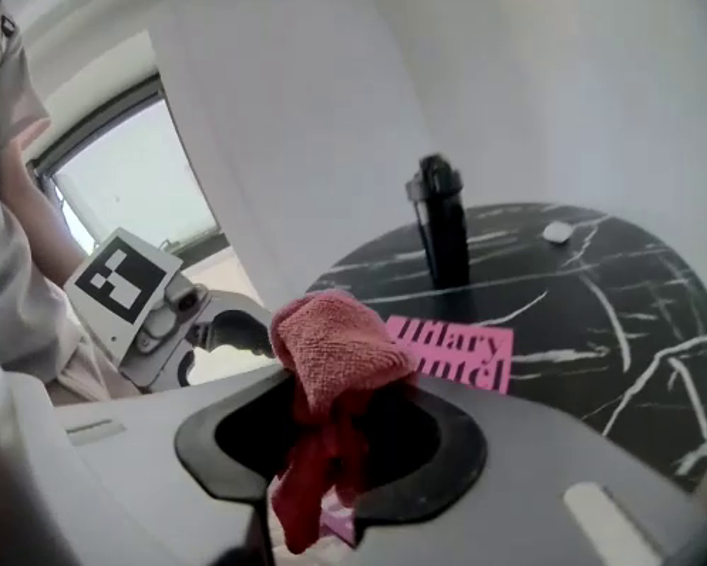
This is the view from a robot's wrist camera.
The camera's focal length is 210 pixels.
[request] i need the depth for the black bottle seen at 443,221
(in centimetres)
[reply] 30.8 centimetres
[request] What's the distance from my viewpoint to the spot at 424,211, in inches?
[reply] 12.2 inches
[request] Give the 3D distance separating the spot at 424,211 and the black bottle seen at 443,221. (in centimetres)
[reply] 3.2 centimetres
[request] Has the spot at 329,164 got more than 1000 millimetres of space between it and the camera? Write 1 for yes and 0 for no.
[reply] 0
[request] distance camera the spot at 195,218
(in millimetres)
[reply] 945 millimetres
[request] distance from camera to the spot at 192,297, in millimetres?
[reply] 148 millimetres
